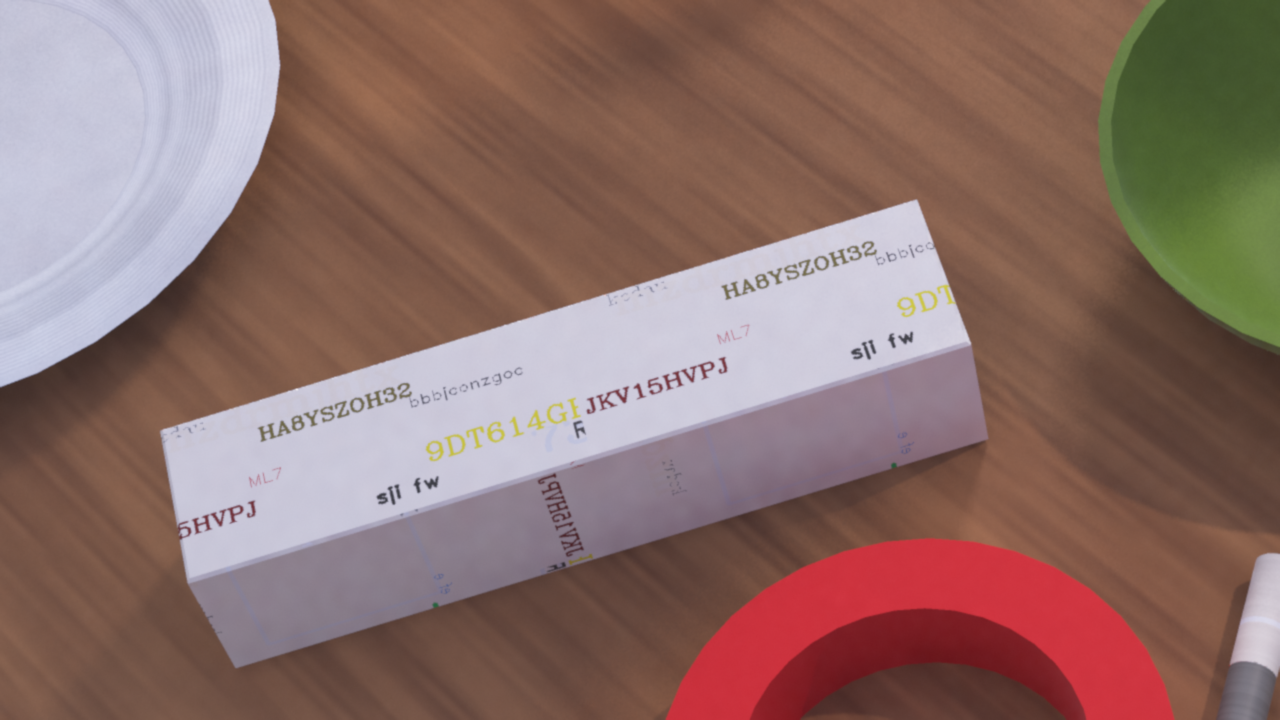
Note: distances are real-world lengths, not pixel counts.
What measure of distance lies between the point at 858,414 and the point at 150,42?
247 mm

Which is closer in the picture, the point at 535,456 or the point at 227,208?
the point at 535,456

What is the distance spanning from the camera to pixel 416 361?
78.1cm

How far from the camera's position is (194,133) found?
0.875 m

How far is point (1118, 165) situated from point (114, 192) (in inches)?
10.51

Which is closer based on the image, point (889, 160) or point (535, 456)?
point (535, 456)

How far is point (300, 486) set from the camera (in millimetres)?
767

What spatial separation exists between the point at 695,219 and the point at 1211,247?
0.131 meters

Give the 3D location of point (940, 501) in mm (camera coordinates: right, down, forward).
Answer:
(70, 33, 780)

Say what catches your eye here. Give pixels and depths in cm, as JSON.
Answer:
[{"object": "box", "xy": [573, 435], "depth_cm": 76.1}]

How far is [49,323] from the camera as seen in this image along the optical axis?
0.844 metres

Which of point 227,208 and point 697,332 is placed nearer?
point 697,332

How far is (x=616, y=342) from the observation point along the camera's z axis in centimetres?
77.4

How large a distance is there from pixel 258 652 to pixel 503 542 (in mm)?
65

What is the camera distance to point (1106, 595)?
0.758 m

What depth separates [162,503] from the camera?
32.34 inches

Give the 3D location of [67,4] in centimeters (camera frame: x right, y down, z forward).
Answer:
(-15.7, -9.8, 91.9)

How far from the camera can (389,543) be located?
0.764 m
